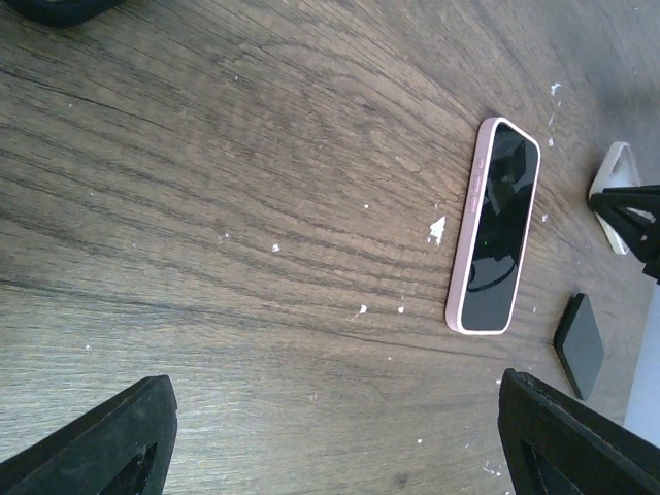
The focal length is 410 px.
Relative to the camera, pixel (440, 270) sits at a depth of 270 mm.
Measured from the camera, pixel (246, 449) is 188 mm away.
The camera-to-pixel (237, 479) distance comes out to 186 mm.
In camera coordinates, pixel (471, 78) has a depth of 266 mm.
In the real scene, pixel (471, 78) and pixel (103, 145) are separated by 228 mm, point to point.
